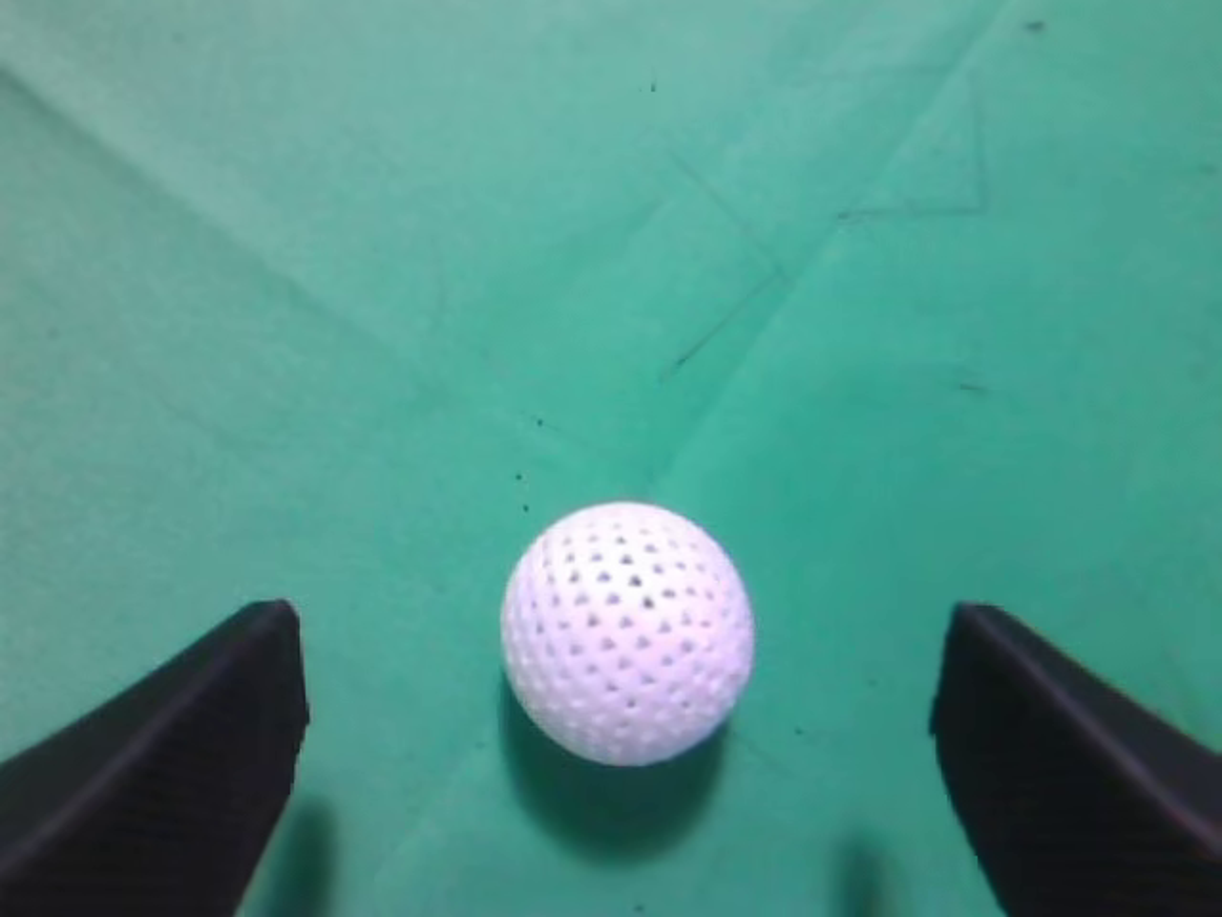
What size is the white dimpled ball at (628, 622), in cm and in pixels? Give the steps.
Actual span ≈ 3.9 cm
Opposite edges: (628, 503), (628, 765)
Span in pixels = 765 − 503 = 262 px
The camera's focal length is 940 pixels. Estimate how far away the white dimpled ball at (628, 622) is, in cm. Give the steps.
Distance = focal length × actual span ÷ span in pixels = 940 × 3.9 ÷ 262 = 14.0 cm
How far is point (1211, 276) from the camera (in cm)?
19.5
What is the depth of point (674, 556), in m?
0.14
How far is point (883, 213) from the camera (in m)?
0.19
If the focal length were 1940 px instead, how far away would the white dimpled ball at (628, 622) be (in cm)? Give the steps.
Distance = focal length × actual span ÷ span in pixels = 1940 × 3.9 ÷ 262 = 28.9 cm
